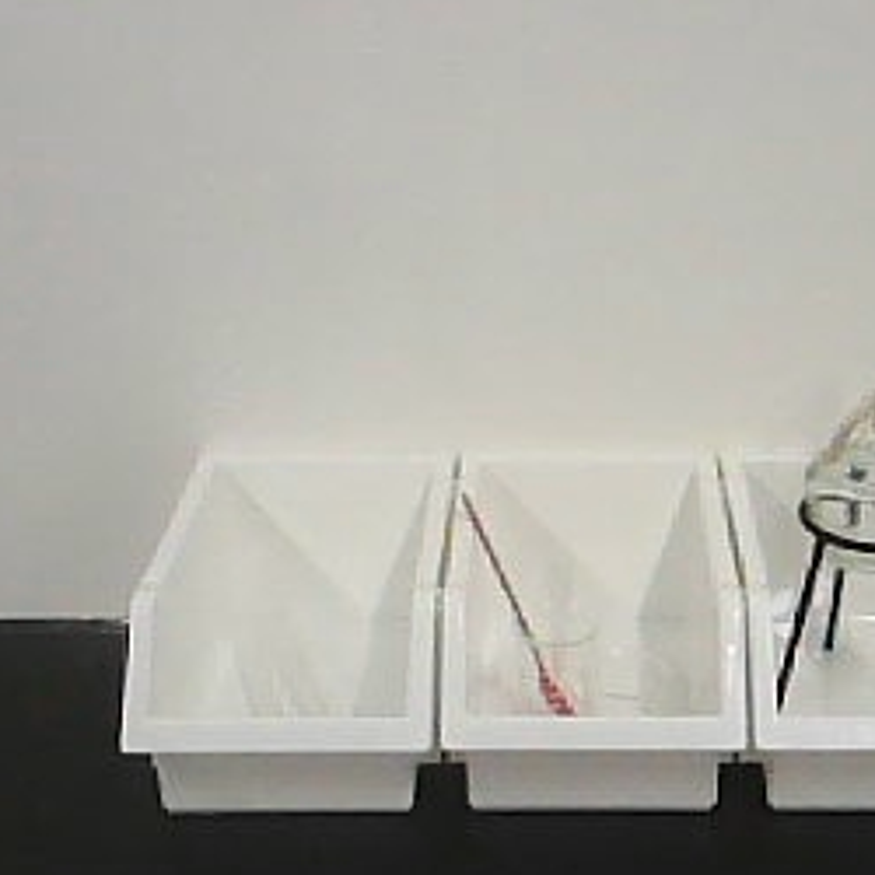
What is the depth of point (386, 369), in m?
1.020
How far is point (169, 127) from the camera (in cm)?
96.2
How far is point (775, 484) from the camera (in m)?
1.038
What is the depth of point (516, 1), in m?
0.937
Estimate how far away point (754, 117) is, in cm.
96.3
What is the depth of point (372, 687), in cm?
101.1
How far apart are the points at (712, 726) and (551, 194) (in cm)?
32.5
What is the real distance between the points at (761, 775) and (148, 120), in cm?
49.2
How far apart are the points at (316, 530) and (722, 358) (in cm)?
26.7
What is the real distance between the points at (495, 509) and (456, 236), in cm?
16.6
